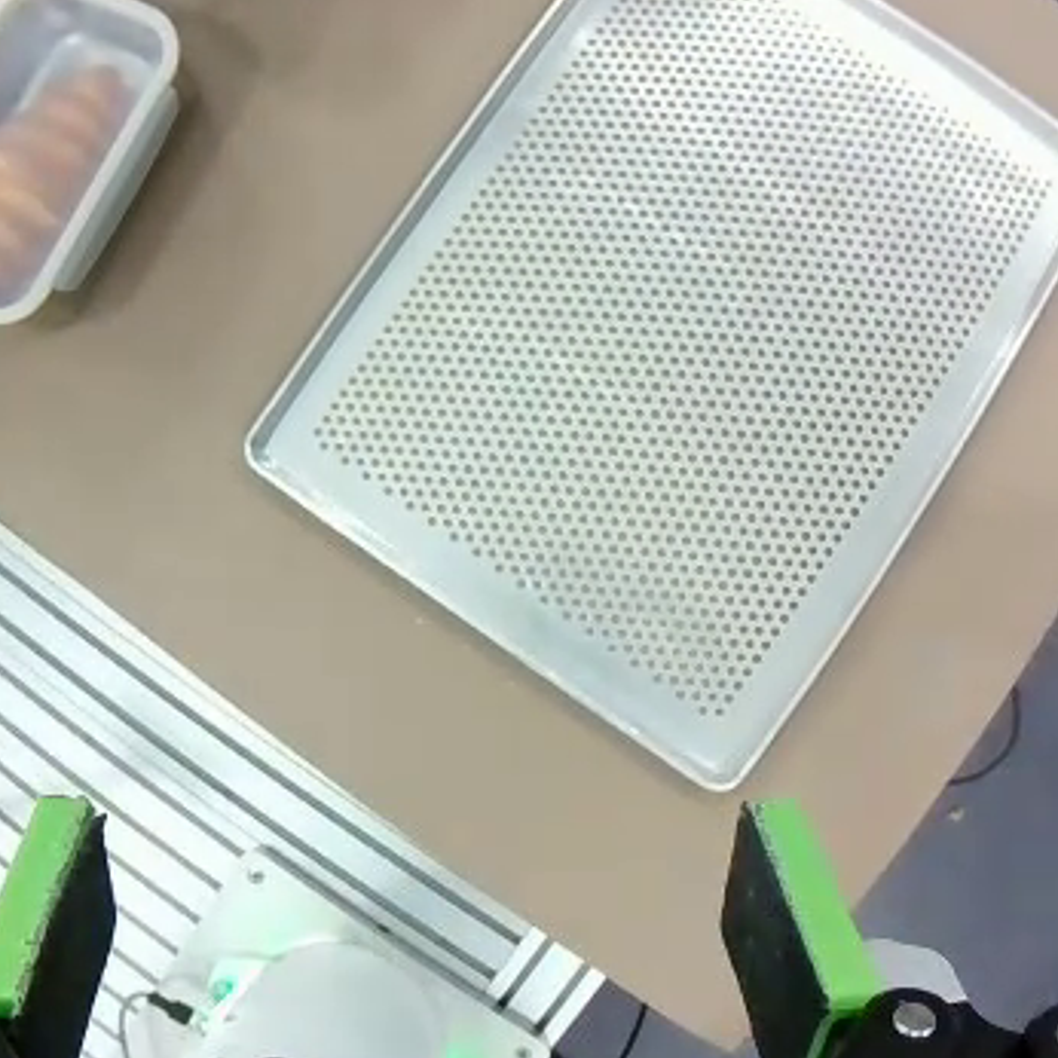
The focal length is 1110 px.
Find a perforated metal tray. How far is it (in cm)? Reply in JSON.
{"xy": [671, 350], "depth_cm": 55.3}
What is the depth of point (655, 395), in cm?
55.3
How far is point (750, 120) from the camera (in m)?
0.55
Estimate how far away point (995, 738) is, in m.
1.33
